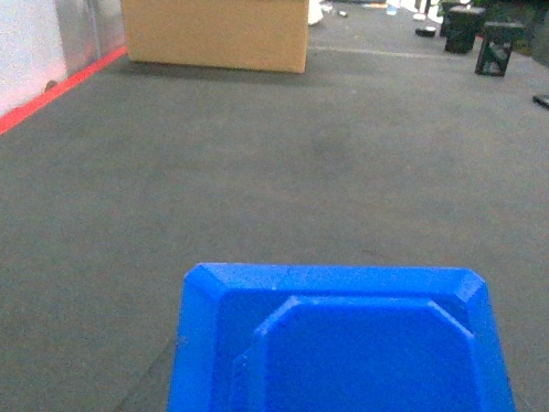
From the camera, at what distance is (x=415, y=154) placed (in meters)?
0.744

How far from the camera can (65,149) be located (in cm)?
69.5

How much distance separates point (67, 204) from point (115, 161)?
0.427ft

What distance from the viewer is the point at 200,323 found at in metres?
0.066

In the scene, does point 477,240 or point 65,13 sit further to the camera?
point 65,13

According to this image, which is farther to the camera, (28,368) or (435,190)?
(435,190)

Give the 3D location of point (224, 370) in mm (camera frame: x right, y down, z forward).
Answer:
(-7, 24, 64)

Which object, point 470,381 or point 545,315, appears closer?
point 470,381

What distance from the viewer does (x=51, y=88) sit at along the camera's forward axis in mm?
960

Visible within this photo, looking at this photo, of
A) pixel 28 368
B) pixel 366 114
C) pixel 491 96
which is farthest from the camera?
pixel 491 96

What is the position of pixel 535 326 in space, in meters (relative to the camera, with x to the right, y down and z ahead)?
(0.239, 0.111, 0.402)

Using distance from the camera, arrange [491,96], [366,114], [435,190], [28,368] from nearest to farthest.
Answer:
[28,368], [435,190], [366,114], [491,96]

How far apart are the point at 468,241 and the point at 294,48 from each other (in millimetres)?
770

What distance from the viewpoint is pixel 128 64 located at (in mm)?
1157

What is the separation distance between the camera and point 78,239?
48.9 centimetres

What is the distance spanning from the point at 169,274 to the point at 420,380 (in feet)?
1.327

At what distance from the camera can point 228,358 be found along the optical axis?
0.064m

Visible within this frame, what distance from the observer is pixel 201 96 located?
95.3 centimetres

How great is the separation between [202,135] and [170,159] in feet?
0.363

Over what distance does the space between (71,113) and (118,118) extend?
3.69 inches

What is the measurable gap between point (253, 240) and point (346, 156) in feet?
0.945

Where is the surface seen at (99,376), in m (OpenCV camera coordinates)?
(-0.134, 0.131, 0.338)

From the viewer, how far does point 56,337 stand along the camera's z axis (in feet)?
1.208
